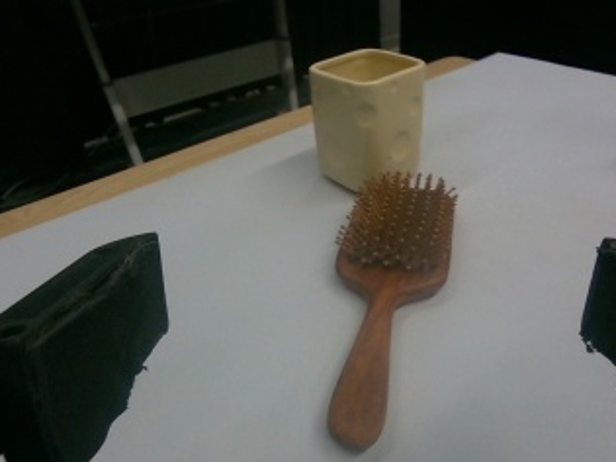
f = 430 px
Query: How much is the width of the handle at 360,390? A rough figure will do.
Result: 25 millimeters
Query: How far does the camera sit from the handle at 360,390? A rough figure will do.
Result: 228 millimeters
